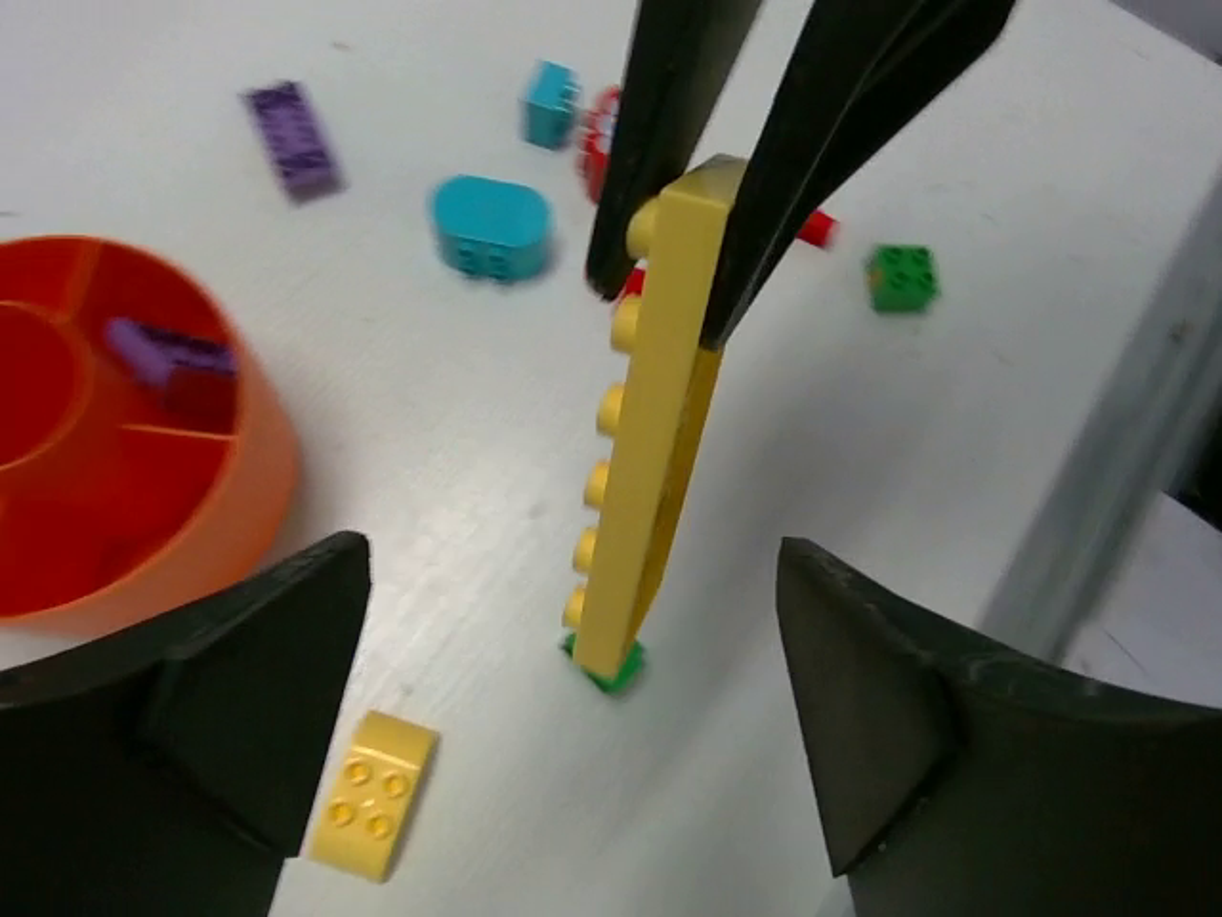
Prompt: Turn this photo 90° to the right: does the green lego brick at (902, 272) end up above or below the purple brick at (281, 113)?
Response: below

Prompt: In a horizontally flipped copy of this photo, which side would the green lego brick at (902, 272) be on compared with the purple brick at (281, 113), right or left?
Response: left

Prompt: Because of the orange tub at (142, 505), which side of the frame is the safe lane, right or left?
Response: right

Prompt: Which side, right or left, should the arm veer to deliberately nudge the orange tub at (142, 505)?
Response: left

